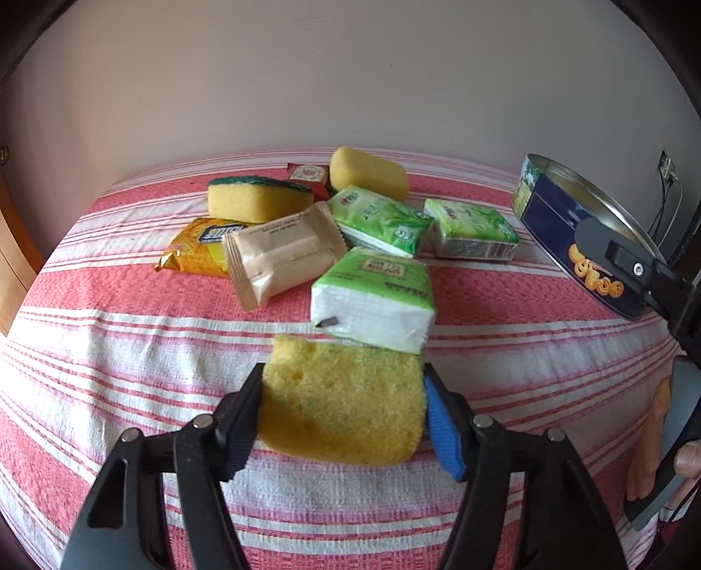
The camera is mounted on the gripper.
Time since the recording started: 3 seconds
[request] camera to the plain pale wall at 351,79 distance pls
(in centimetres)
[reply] 25.4
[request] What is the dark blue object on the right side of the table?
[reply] It is an open metal tin with pictures of cookies on its side.
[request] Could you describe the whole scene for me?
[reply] A gripper with dark jaws is holding a yellow sponge over a surface covered by a red-and-white striped cloth. Behind it sit more sponges, green-and-white packs and a few wrapped packets, with an open blue tin off to the right. A plain pale wall fills the background, and part of a hand shows at the right edge.
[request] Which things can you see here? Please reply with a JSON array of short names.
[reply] ["yellow sponges", "green-and-white tissue packs", "beige packet", "orange packet", "red packet", "dark blue tin", "striped tablecloth", "gripper jaws", "hand", "cables", "wall"]
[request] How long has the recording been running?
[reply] The recording has been running for 3 seconds.
